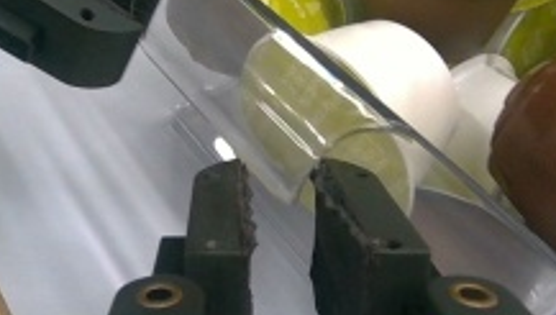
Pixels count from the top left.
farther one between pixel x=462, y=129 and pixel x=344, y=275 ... pixel x=462, y=129
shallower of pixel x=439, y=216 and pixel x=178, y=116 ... pixel x=439, y=216
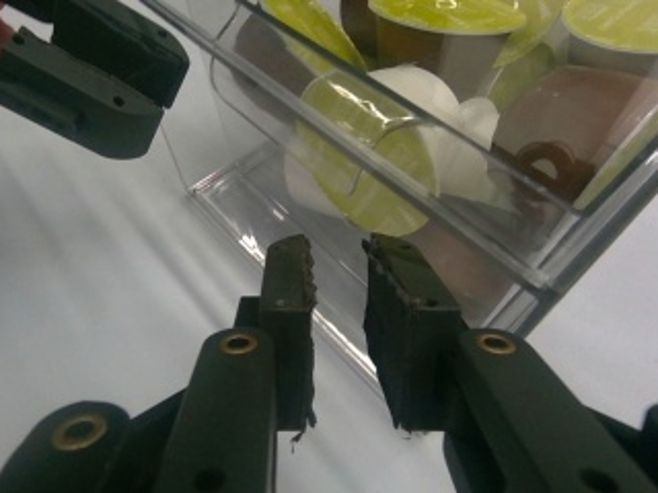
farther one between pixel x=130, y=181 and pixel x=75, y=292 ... pixel x=130, y=181
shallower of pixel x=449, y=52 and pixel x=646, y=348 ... pixel x=449, y=52
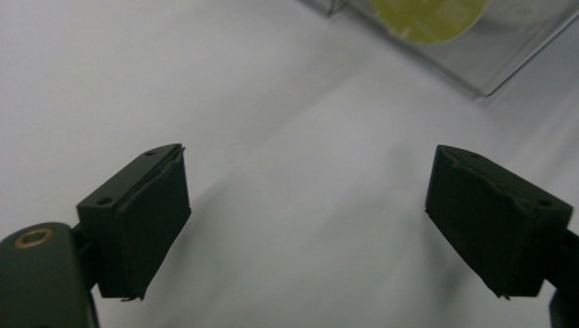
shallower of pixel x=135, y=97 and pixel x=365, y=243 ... pixel x=365, y=243
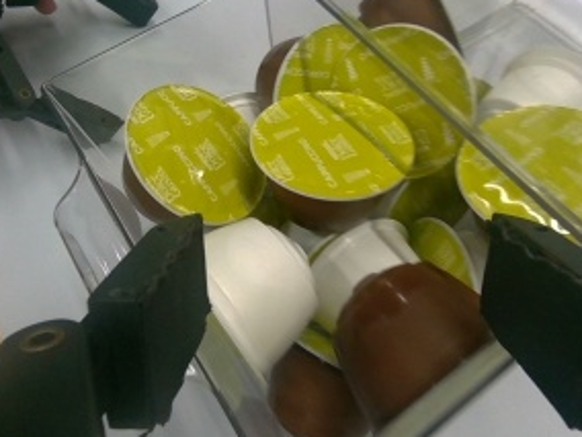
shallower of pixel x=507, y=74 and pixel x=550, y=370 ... pixel x=550, y=370
